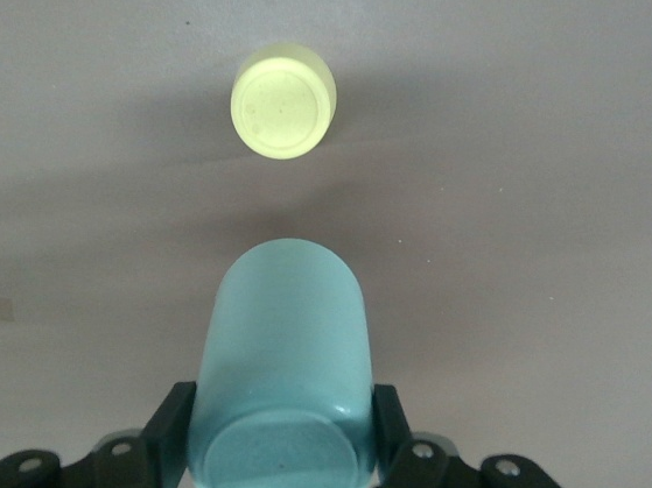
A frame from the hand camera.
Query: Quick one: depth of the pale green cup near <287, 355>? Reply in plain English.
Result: About 13.7 cm from the camera.
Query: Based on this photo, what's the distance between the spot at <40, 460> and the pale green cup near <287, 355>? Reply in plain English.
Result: About 6.7 cm apart.
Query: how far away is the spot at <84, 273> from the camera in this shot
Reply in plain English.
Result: I'd estimate 37.5 cm.
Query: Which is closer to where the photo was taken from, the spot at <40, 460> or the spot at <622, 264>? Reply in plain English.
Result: The spot at <40, 460> is closest.
